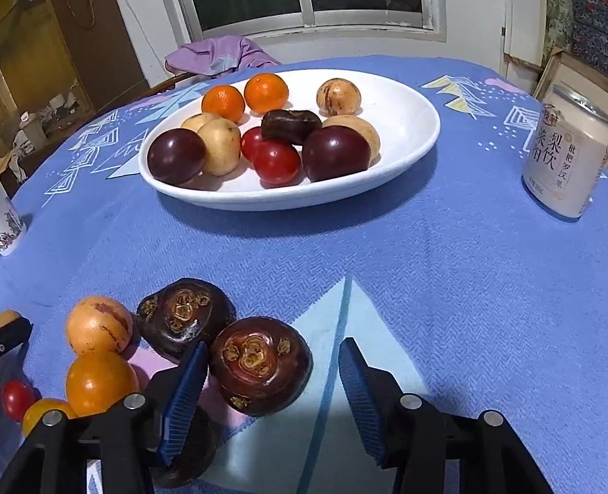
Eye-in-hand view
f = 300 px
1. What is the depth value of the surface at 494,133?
0.252 m.
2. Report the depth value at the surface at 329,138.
0.157 m.
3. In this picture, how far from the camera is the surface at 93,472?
0.086 m.
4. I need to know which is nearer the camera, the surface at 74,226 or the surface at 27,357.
The surface at 27,357.
